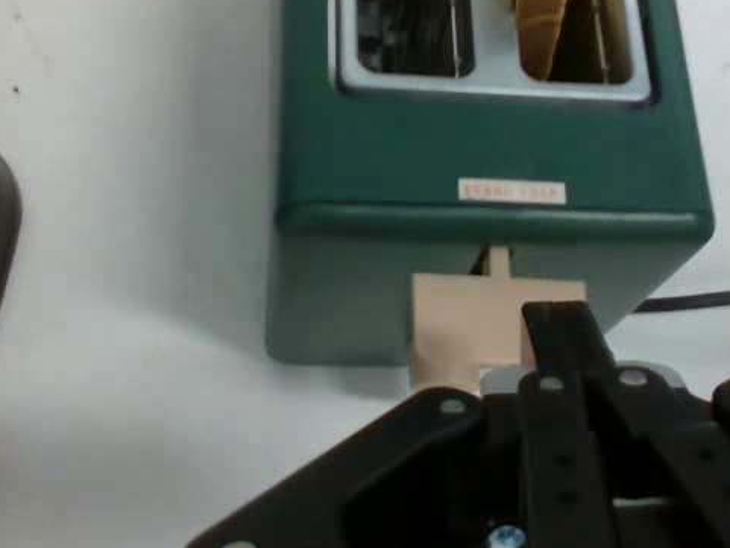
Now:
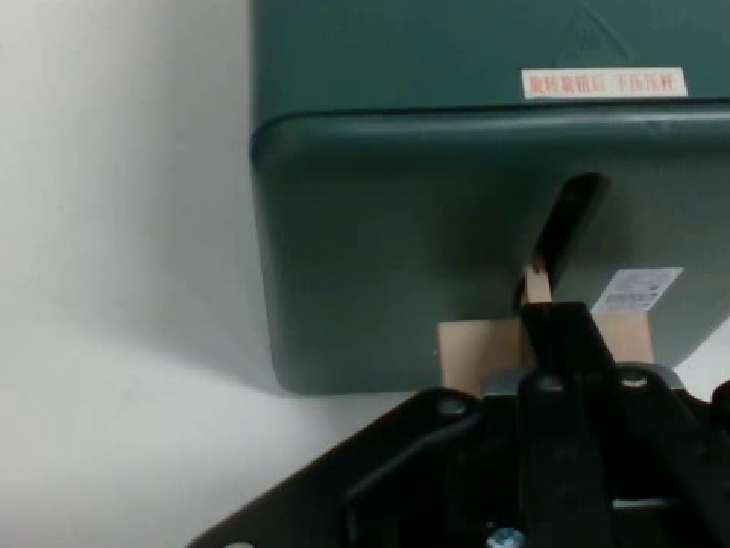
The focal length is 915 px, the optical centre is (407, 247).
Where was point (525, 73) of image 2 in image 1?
[461, 181]
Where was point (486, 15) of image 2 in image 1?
[438, 136]
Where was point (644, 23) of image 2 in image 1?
[544, 149]
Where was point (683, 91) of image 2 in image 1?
[563, 200]
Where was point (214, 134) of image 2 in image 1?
[224, 147]
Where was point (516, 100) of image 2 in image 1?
[454, 199]
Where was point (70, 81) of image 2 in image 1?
[108, 94]
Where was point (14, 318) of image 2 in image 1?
[60, 289]
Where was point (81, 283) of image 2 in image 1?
[113, 264]
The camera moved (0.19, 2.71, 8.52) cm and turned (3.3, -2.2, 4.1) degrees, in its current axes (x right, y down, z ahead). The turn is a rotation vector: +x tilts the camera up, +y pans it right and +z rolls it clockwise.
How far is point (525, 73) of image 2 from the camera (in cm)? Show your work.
Same point in image 1: (461, 181)
Lens distortion: small
With the camera's turn undone = (461, 181) rotated by (-3.3, 2.2, -4.1) degrees = (493, 229)
Parallax in y = 229 - 73 = 156 px
Pixels from centre = 229 - 247 = -18 px
Depth = (focal length * move down - pixels from centre * move ahead) / parallax = (915 * 2.71 - (-18) * 8.52) / 156 = (2479.65 - (-153.36)) / 156 = 2633.01 / 156 = 16.9 cm
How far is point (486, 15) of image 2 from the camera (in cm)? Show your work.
Same point in image 1: (438, 136)
Lens distortion: small
With the camera's turn undone = (438, 136) rotated by (-3.3, 2.2, -4.1) degrees = (467, 186)
Parallax in y = 186 - 15 = 171 px
Pixels from centre = 186 - 247 = -61 px
Depth = (focal length * move down - pixels from centre * move ahead) / parallax = (915 * 2.71 - (-61) * 8.52) / 171 = (2479.65 - (-519.72)) / 171 = 2999.37 / 171 = 17.5 cm
